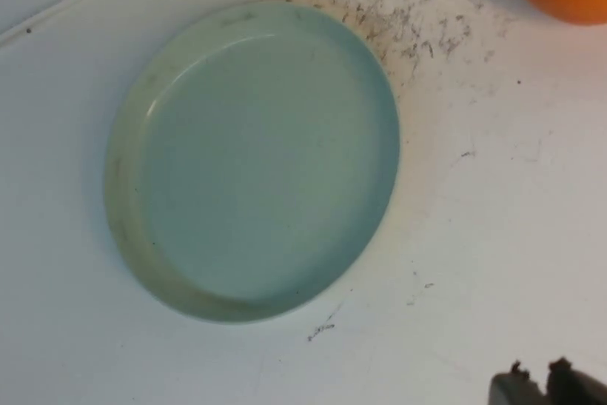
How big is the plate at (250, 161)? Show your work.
True size ≈ 19.0 cm
Edge pixels: (150, 291), (353, 33)
Apparent size = √((353 - 150)² + (291 - 33)²) = 328 px
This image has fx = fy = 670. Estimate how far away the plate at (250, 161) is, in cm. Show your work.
Distance = focal length × true size / apparent size = 670 × 19.0 / 328 = 38.8 cm
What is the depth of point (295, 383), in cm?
36.9
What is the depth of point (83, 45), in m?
0.472
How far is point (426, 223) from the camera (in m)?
0.355
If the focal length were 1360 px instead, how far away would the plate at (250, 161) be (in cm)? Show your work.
Distance = focal length × true size / apparent size = 1360 × 19.0 / 328 = 78.8 cm
